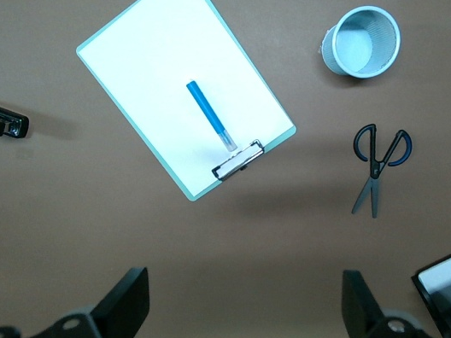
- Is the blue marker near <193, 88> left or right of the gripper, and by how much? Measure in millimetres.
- left: 107 mm
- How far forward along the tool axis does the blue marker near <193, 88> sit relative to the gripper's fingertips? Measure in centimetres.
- 37.4 cm
